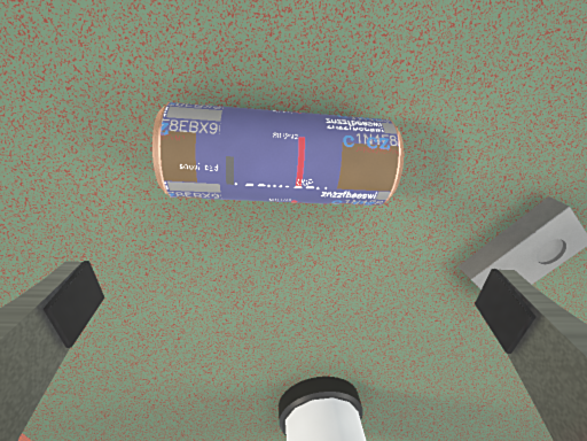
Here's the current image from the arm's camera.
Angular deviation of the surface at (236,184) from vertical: 70°
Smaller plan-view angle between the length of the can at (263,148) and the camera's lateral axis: 5°
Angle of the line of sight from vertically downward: 28°
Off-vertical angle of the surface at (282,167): 85°
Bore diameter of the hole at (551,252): 2.4 centimetres
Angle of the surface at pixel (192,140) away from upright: 62°
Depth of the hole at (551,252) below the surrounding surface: 0.3 centimetres
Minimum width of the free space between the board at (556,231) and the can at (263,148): 12.2 centimetres
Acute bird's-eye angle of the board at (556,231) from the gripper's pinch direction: 48°
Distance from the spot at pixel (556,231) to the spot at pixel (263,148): 24.1 centimetres
